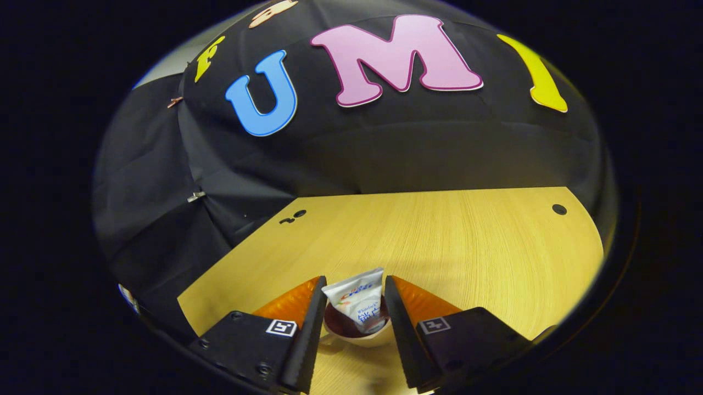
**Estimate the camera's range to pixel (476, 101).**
10.5 in

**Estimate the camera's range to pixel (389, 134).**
16.6 in

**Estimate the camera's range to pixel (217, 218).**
31.0 in

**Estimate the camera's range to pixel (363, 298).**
4.8 in

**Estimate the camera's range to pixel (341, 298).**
4.7 in

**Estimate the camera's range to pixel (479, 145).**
13.3 in

